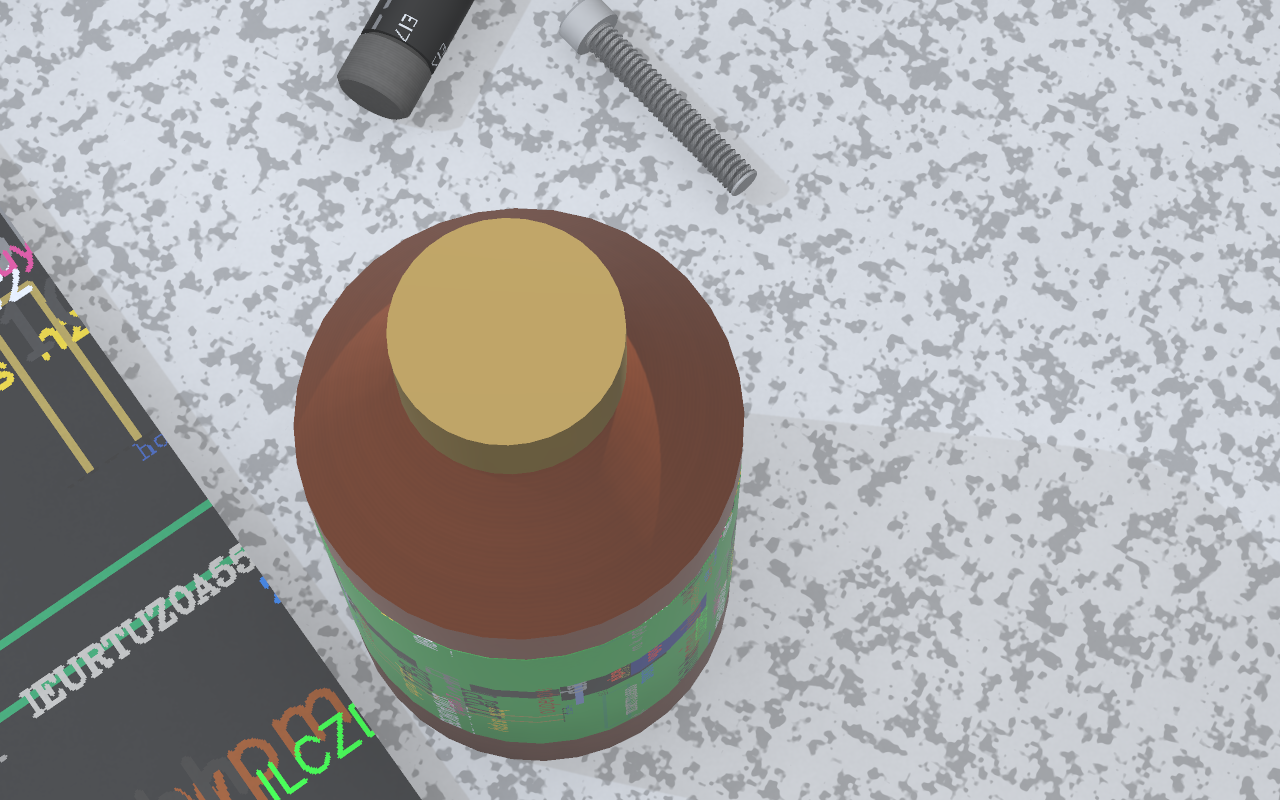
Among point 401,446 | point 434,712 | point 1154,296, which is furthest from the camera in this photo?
point 1154,296

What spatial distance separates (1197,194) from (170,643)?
0.19 metres

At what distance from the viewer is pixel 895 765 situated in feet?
1.64

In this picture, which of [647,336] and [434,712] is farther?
[434,712]

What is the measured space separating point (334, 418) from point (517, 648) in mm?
40

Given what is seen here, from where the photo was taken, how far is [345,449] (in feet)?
1.36

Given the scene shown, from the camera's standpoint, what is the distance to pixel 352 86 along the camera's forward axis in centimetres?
52.5

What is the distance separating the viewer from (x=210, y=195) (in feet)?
1.74

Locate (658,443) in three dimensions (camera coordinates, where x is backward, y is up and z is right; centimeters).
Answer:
(-41.1, -0.6, 0.2)

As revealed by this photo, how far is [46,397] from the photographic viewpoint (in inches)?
19.95

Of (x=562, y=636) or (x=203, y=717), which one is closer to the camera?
(x=562, y=636)

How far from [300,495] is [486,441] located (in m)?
0.13

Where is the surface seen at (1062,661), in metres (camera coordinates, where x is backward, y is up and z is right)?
(-0.505, -0.042, 0.068)

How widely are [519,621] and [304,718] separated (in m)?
0.09

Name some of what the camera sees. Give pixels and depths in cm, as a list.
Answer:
- bottle (526, 477): 40.2 cm

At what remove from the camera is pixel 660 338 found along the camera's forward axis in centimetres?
41.5

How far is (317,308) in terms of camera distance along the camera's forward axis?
524mm

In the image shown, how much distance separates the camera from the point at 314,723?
0.49 m
